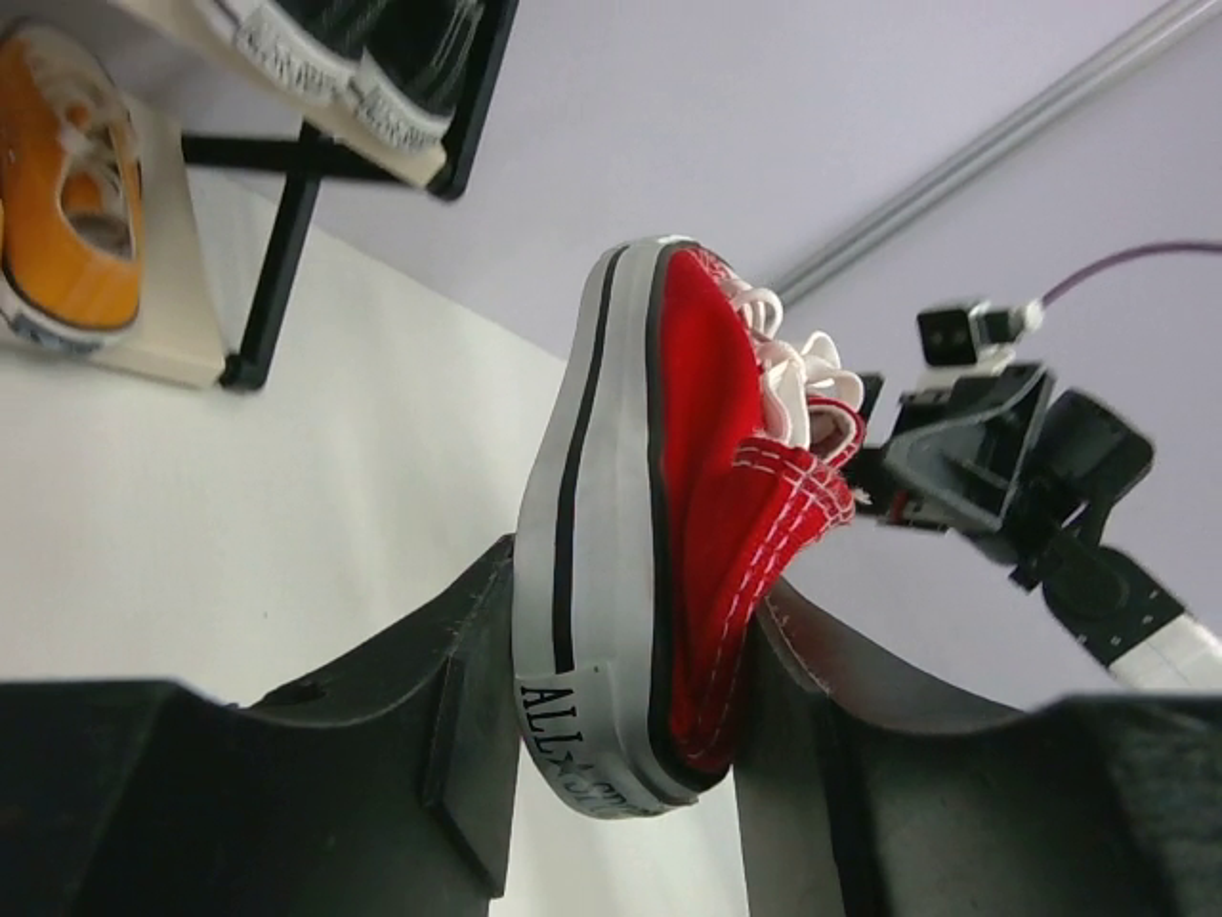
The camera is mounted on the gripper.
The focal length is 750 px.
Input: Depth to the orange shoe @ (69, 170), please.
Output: 381 mm
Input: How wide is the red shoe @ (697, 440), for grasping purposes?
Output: 45 mm
